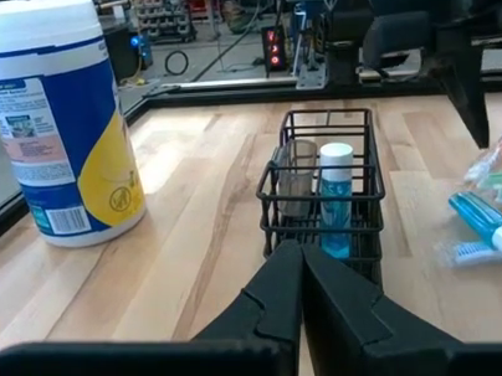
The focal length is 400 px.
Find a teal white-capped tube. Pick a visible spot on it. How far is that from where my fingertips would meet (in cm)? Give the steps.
Where the fingertips would meet: at (300, 259), depth ≈ 11.0 cm
Teal white-capped tube: at (501, 233), depth ≈ 31.5 cm
Ahead = object depth - fingertip depth = 31.5 - 11.0 = 20.5 cm
Right of the fingertips ≈ 17.7 cm
Down from the fingertips ≈ 1.6 cm
Straight-line distance = √(ahead² + right² + down²) = √(20.5² + 17.7² + 1.6²) = 27.1 cm
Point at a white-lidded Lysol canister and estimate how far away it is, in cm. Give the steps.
Position in the image: (31, 41)
Edges: (1, 137), (116, 91)
Apparent size = √((116 - 1)² + (137 - 91)²) = 124 px
True size ≈ 10.3 cm
Distance from the camera = focal length × true size / apparent size = 400 × 10.3 / 124 = 33.2 cm
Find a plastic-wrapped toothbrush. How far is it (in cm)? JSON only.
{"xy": [474, 253], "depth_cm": 33.5}
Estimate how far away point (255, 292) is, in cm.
7.5
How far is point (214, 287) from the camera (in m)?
0.341
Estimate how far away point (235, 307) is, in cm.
7.0
